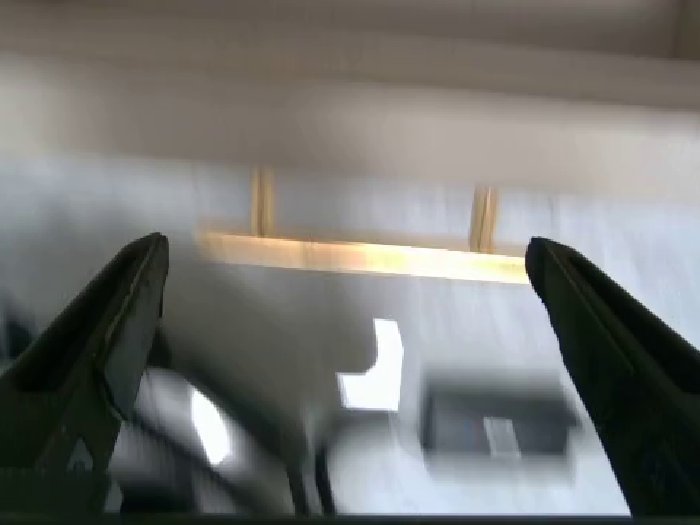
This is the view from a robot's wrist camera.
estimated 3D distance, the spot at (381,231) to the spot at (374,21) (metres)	0.12
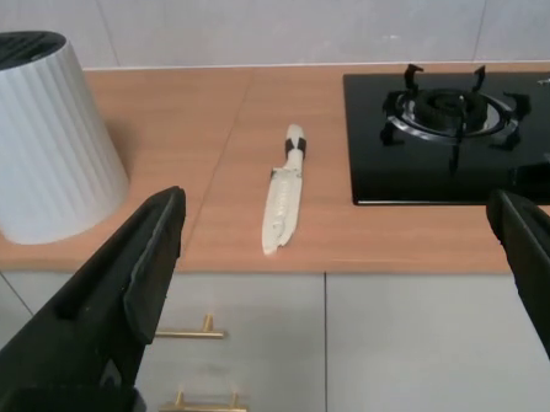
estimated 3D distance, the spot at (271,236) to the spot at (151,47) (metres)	0.68
